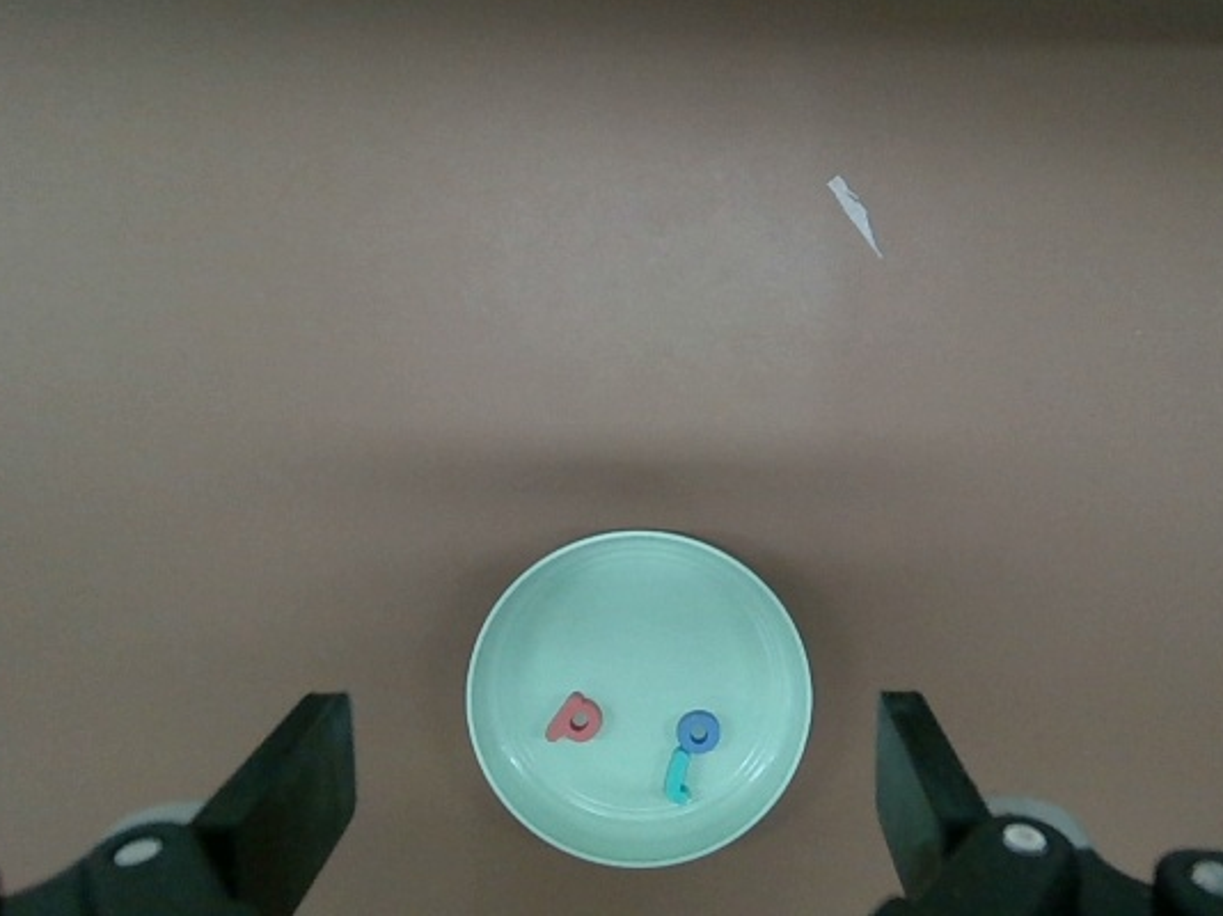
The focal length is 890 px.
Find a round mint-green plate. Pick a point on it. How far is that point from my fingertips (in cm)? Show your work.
Where the fingertips would meet: at (617, 712), depth ≈ 16.4 cm
Round mint-green plate: at (649, 624), depth ≈ 52.5 cm
Forward = object depth - fingertip depth = 52.5 - 16.4 = 36.1 cm
Right of the fingertips ≈ -0.4 cm
Down from the fingertips ≈ 8.4 cm
Distance = √(forward² + right² + down²) = √(36.1² + (-0.4)² + 8.4²) = 37.1 cm
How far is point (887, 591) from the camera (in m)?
0.530
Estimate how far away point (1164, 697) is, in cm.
53.3
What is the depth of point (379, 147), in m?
0.518
